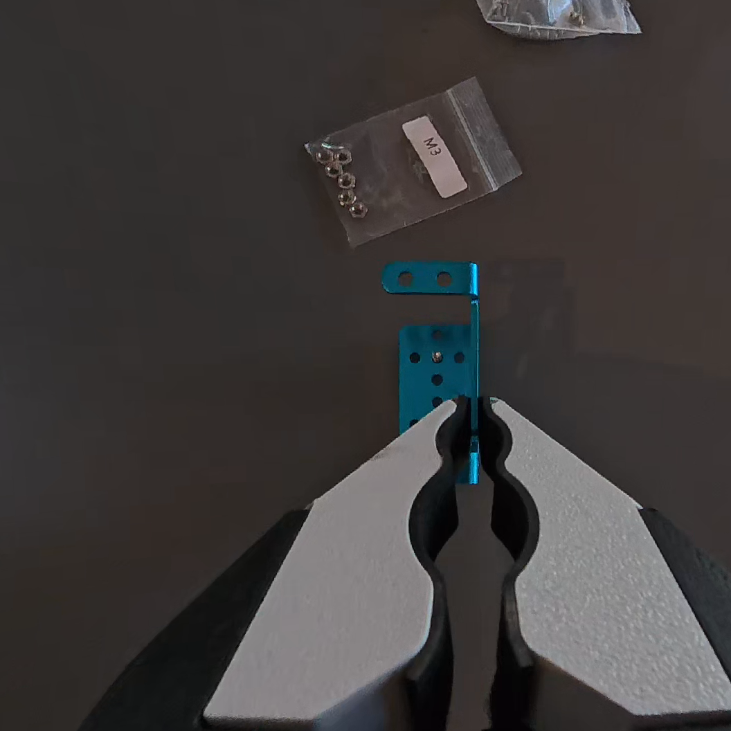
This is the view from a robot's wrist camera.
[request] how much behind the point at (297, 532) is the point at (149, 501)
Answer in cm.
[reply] 9.0cm farther.
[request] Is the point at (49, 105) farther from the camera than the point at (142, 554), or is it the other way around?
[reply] It's the point at (49, 105).
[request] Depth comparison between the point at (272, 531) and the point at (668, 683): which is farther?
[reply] The point at (272, 531) sits farther back.
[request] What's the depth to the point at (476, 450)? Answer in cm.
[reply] Estimated at 13.6cm.
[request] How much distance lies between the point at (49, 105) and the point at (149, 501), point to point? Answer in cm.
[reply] Around 13.4cm.
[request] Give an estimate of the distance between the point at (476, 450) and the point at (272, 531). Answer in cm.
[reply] It comes to 6.1cm.
